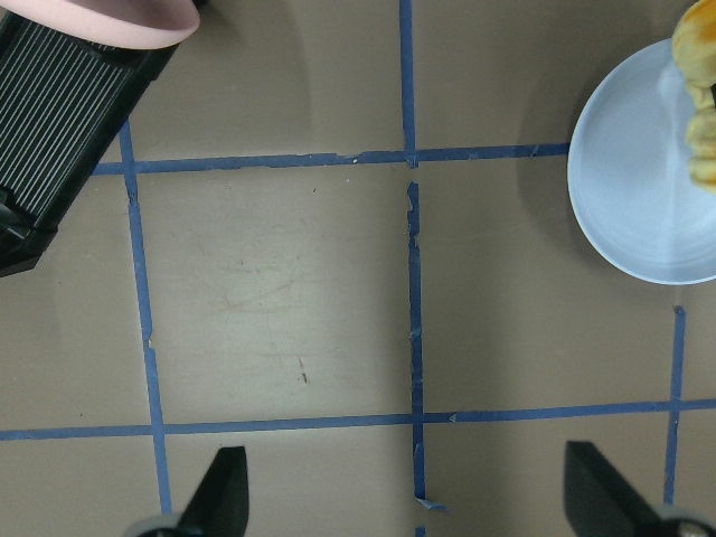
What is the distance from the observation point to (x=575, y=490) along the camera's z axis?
0.137 metres

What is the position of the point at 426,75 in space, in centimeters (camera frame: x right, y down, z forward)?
(5.5, -16.2, 43.2)

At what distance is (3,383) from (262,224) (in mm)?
281

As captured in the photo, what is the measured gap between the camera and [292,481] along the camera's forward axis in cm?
49.4

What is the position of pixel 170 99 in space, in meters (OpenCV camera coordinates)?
(-0.159, -0.143, 0.432)

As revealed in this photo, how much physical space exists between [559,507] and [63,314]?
49.8 centimetres

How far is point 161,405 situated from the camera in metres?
0.479

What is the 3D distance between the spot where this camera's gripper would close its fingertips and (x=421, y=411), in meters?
0.334

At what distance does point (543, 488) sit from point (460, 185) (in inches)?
11.85

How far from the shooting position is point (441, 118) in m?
0.438

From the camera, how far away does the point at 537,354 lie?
47.5 centimetres

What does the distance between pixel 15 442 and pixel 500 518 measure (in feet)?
1.530

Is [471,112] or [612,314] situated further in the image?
[612,314]

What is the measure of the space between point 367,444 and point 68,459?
0.281 meters

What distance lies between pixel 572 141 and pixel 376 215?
0.170m

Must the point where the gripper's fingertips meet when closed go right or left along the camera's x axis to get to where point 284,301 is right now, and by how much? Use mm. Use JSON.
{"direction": "left", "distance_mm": 81}

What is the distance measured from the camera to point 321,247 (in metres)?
0.456

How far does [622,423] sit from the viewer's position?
0.488 meters

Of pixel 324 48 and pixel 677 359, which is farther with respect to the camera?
pixel 677 359

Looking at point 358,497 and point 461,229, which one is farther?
point 358,497

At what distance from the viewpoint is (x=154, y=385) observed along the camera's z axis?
47.5cm

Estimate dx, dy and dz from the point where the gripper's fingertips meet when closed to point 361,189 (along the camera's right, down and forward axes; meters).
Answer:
(-0.012, -0.127, 0.287)

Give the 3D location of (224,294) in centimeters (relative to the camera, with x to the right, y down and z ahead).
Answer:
(-12.2, 2.2, 46.2)

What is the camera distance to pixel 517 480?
0.496m

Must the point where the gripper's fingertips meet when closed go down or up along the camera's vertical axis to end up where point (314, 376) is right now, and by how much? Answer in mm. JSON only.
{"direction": "down", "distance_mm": 40}
